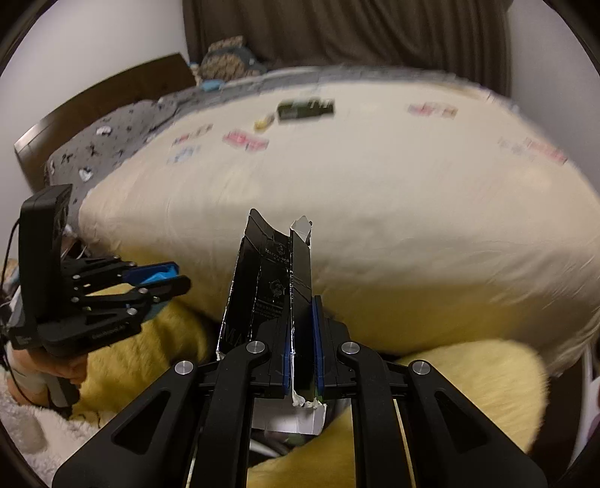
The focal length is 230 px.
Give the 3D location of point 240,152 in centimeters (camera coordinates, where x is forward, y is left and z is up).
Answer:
(32.7, 9.1, 14.5)

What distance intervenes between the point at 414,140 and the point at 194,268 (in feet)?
1.12

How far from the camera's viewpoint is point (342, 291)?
0.22 meters

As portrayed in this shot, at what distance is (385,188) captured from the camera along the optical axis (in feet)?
0.67

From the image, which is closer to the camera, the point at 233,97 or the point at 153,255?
the point at 153,255

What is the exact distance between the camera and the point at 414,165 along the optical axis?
0.22m

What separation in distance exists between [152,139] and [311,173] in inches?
31.94

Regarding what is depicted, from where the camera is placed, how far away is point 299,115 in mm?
376

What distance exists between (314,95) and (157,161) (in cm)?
43.5

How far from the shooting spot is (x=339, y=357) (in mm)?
74

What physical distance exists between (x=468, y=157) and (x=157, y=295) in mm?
363

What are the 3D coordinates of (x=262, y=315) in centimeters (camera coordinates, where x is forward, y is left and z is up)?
(11.9, 2.0, -3.6)

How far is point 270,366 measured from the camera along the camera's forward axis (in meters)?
0.07

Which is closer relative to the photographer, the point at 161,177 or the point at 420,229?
the point at 420,229

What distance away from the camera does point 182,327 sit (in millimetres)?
425

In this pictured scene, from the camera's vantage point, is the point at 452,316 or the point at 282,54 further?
the point at 282,54

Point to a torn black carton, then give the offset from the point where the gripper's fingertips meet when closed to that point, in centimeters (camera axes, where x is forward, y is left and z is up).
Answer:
(272,278), offset (0.7, 1.7, 1.8)

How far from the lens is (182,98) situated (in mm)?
1059
